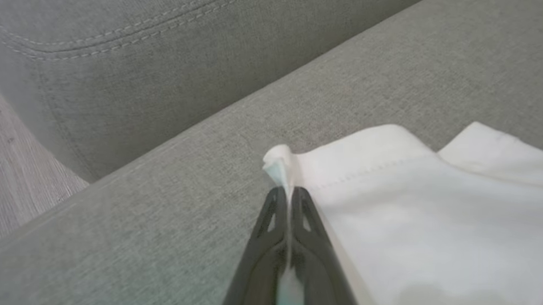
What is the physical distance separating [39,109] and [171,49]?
105mm

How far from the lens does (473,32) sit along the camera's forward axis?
15.8 centimetres

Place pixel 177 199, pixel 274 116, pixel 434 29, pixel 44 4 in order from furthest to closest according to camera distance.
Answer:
pixel 44 4
pixel 434 29
pixel 274 116
pixel 177 199

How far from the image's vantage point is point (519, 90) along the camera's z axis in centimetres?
12.9

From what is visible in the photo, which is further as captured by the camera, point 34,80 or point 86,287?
point 34,80

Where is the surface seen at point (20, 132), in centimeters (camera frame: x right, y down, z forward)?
(-44.9, -3.5, 51.0)

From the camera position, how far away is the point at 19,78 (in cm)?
19.4

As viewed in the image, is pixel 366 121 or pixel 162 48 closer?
pixel 366 121

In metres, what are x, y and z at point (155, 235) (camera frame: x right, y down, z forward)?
(-0.045, 0.032, 0.108)

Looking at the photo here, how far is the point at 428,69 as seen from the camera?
0.14m

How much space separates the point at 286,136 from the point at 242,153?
0.02 m

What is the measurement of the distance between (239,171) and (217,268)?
0.04m

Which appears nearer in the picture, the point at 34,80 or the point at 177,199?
the point at 177,199

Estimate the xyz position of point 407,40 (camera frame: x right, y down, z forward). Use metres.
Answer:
(0.079, -0.065, 0.162)

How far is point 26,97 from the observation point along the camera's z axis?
20.4 centimetres

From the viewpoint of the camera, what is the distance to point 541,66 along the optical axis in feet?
0.45

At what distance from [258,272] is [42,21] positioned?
0.706 ft

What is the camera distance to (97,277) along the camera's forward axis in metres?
0.10

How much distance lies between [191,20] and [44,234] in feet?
0.52

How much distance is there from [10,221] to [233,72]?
0.47 meters

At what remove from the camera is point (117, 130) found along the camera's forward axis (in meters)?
0.22

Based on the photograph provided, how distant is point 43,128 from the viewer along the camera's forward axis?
0.725 feet

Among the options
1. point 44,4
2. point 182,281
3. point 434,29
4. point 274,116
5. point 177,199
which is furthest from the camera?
point 44,4
